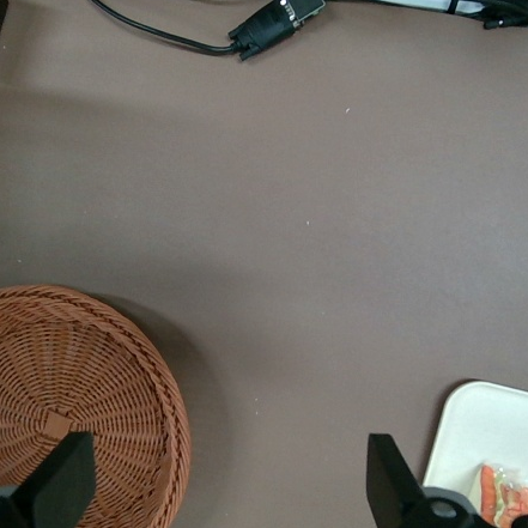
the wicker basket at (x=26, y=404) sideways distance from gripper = left: 23.3cm
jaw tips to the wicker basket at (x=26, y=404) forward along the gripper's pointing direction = 29.3cm
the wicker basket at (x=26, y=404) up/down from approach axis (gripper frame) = down: 11.4cm
